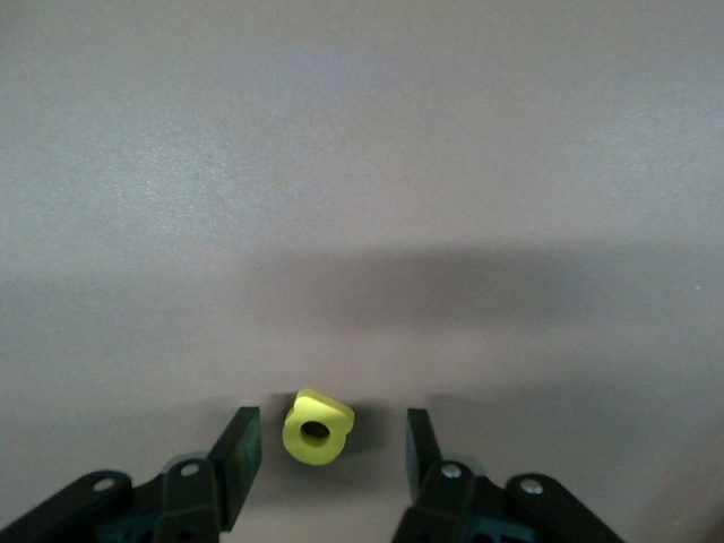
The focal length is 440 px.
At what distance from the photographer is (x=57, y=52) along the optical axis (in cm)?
16.2

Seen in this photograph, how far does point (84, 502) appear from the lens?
3.95 inches

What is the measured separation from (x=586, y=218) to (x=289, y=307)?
120 mm

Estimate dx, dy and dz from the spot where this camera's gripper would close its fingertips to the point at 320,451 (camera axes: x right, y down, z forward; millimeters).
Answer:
(-6, 8, 3)

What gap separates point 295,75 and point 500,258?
10.4cm

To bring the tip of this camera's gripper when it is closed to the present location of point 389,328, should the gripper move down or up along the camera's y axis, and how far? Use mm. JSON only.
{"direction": "up", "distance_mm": 38}

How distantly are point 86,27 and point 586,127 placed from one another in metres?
0.191

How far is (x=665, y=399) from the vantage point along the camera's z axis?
173 millimetres

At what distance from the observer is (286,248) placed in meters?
0.168

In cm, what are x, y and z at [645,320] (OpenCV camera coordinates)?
(11.0, 1.9, 17.1)

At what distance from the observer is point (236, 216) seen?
0.167 metres

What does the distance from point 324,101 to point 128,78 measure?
74mm

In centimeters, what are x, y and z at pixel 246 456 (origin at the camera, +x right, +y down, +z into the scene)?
(-3.8, 5.9, 14.1)

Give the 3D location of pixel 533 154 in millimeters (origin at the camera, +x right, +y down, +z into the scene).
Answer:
(64, -45, 165)

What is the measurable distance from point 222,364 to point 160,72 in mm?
114

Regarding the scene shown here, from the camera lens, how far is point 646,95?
16.3 cm

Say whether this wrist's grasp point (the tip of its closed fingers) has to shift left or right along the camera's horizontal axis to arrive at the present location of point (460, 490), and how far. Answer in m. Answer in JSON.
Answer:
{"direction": "right", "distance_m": 0.034}

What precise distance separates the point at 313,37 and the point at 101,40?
0.080 m

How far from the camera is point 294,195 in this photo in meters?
0.167

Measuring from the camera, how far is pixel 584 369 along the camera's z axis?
0.172 metres

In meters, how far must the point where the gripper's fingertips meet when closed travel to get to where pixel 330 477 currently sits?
0.026

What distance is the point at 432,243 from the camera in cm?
16.8
